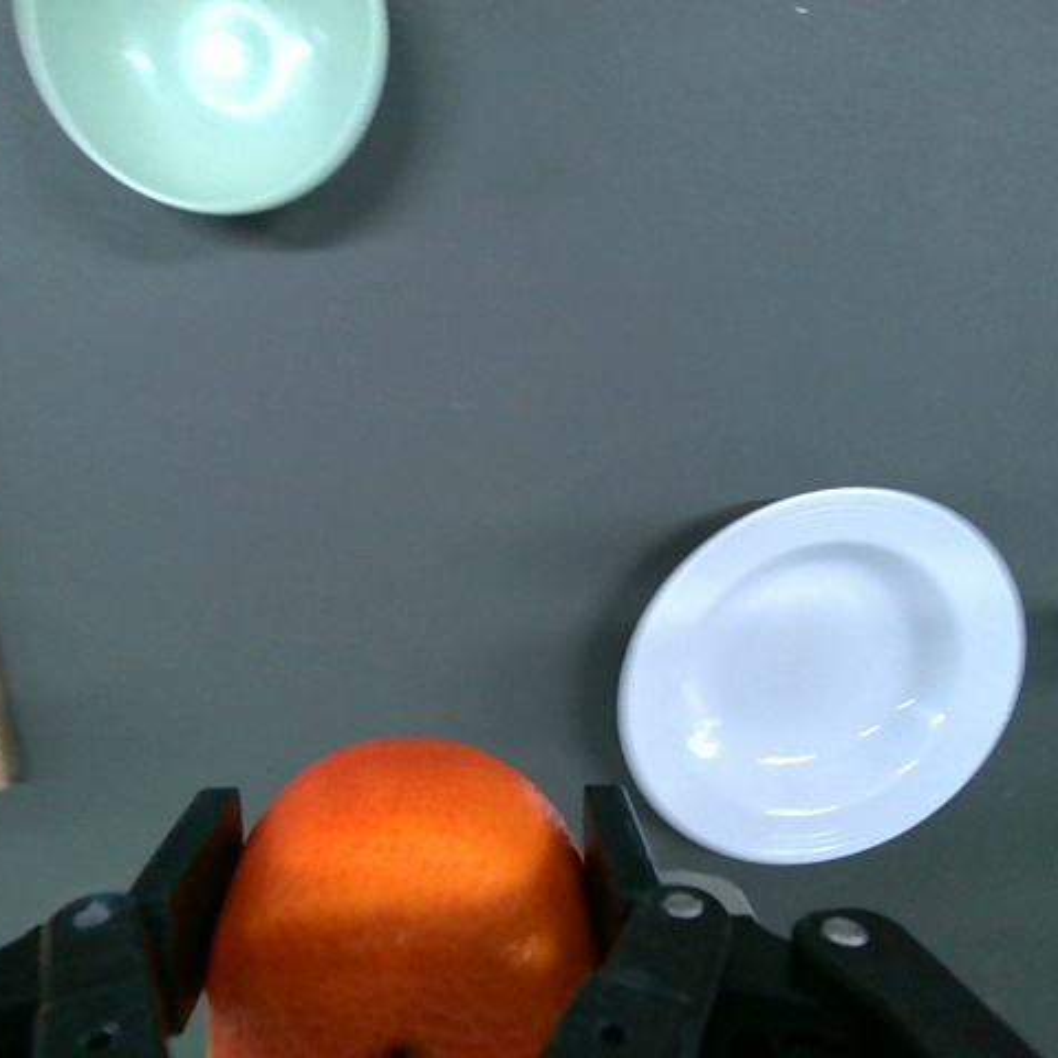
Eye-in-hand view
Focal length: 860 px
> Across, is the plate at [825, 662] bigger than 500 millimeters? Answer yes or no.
no
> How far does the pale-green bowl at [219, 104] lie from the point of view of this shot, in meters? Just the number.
0.369
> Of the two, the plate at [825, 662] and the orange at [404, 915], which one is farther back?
plate
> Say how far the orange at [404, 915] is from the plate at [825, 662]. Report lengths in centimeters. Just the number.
41.5
